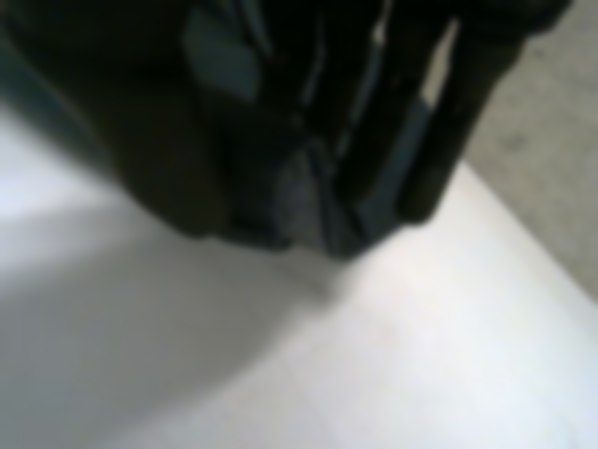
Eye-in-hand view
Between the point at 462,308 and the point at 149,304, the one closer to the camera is the point at 149,304.
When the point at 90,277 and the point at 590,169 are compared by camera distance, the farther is the point at 590,169.
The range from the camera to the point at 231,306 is 0.140 m.
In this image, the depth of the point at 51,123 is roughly 0.146 m.
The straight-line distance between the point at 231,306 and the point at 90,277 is 0.050 m.
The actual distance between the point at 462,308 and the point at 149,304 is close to 0.213 m.
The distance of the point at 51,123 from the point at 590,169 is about 0.614 m.
